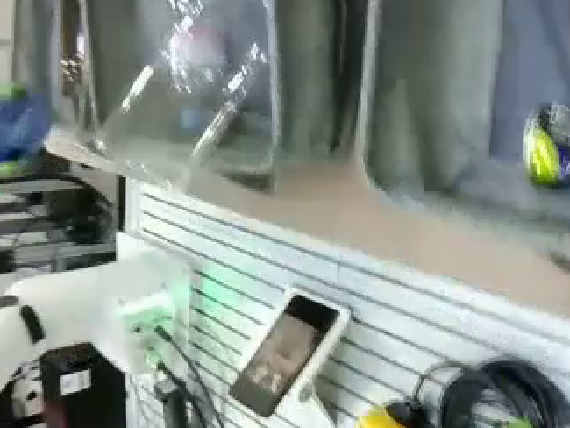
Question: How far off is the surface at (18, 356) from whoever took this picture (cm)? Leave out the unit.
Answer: 85.0

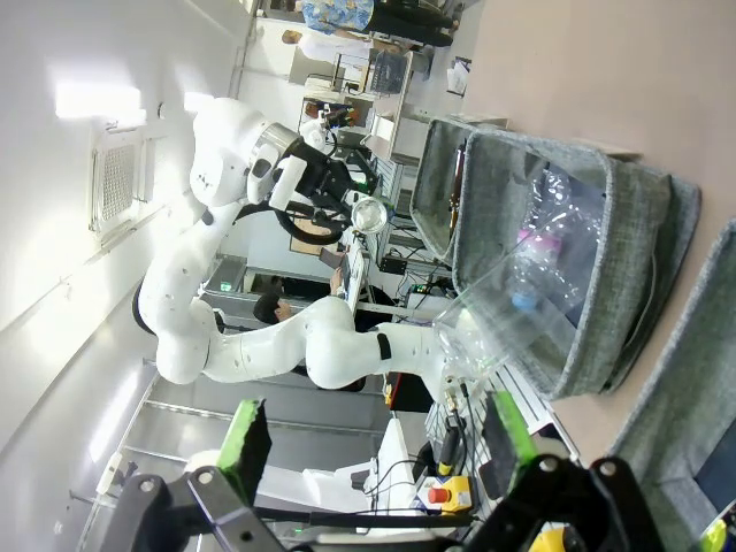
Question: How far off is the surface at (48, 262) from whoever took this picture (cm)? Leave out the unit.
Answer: 189.4

